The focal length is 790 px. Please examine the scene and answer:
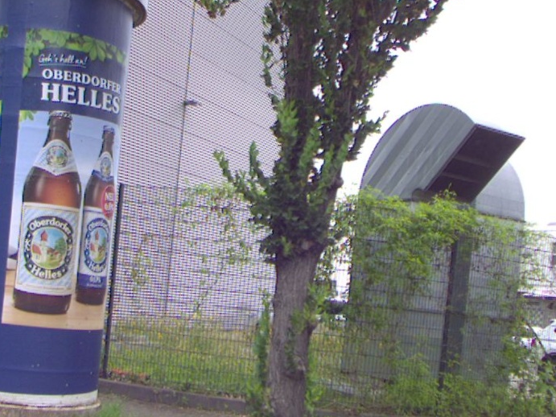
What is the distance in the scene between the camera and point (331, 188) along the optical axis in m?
4.85

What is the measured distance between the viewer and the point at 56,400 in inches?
270

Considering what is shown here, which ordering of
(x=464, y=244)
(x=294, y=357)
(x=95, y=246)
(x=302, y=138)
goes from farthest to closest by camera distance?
(x=464, y=244) > (x=95, y=246) > (x=302, y=138) > (x=294, y=357)

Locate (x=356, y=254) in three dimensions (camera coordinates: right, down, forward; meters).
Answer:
(0.96, 0.57, 10.03)

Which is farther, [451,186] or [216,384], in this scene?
[451,186]

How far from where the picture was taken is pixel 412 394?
1031cm

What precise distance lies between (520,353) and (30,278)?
7.30 metres

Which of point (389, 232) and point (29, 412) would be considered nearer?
point (29, 412)

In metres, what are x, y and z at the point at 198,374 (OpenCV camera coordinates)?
(-1.09, 2.19, 10.71)

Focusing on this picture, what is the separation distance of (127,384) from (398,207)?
4110 millimetres

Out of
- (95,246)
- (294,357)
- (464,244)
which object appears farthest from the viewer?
(464,244)

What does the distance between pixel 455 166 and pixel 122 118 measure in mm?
6131

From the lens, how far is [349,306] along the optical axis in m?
10.0

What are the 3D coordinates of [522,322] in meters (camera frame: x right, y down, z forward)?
(3.31, 1.51, 11.08)

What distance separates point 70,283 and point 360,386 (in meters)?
4.55

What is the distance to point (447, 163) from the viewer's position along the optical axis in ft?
36.8

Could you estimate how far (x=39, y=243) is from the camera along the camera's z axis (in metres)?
6.85

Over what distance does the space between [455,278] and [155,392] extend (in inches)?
164

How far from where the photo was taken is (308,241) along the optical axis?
16.0ft

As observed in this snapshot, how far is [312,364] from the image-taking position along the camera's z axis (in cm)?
514

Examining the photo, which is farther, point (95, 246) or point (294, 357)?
point (95, 246)

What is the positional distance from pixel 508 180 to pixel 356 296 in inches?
172

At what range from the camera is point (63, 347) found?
6901mm
